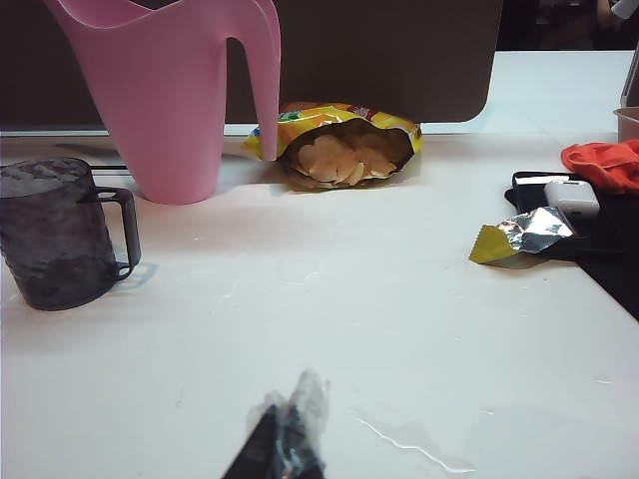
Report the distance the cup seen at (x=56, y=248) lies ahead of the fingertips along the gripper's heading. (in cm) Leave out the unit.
21.1
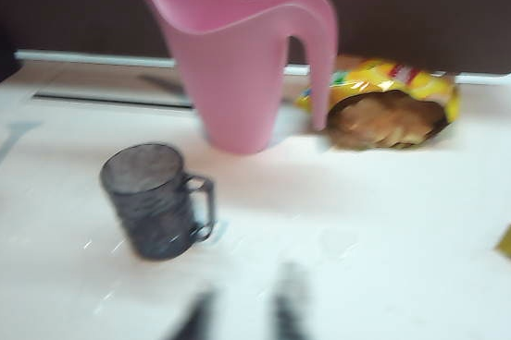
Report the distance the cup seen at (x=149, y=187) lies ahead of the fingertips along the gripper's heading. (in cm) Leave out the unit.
25.7
